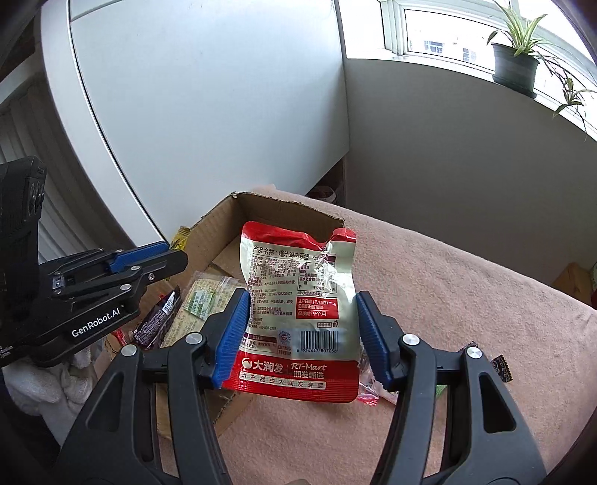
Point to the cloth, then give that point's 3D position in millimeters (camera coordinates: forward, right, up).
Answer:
(447, 283), at (219, 169, -54)

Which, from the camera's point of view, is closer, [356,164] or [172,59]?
[172,59]

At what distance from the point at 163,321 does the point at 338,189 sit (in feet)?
2.444

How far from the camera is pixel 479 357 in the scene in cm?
5.6

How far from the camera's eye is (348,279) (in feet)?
0.405

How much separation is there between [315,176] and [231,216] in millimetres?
359

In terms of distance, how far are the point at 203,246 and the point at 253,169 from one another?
19.5cm

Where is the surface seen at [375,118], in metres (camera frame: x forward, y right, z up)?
(0.597, 0.225, 0.350)

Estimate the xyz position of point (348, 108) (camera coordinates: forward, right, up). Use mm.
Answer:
(621, 151, 393)

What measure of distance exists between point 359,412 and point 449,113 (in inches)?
25.97

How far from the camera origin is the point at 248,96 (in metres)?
0.333

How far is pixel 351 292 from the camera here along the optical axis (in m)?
0.118

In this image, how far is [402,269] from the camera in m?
0.244

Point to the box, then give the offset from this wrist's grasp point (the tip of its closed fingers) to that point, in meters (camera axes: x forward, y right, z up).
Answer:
[224,224], offset (0.166, -0.102, 0.052)

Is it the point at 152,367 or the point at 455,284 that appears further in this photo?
the point at 455,284

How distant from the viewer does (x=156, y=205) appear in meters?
0.269

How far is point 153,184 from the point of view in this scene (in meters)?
0.255

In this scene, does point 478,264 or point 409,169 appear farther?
point 409,169

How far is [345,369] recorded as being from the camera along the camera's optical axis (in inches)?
3.83
